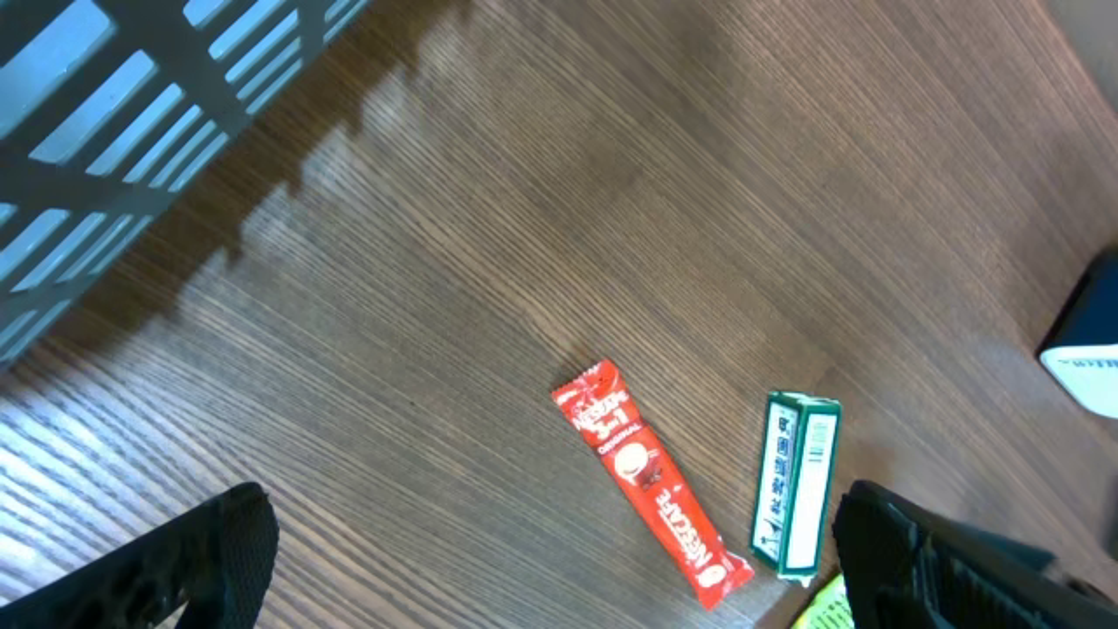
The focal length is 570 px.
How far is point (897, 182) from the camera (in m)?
0.34
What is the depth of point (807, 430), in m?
0.29
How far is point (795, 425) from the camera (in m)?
0.30
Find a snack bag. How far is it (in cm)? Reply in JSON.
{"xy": [596, 402], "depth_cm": 29.0}
